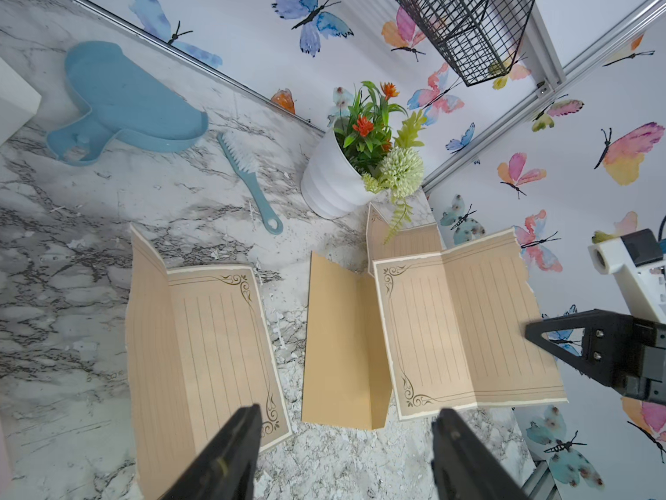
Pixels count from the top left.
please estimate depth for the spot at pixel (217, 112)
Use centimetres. It's 46.4 centimetres away.
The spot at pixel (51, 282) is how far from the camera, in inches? 9.8 inches or so.
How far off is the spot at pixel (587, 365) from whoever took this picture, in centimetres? Depth: 27.3 centimetres.
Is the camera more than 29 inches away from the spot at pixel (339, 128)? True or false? False.
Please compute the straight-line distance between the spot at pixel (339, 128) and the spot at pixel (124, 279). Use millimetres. roughly 323 millimetres
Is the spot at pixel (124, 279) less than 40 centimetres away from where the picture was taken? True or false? True.
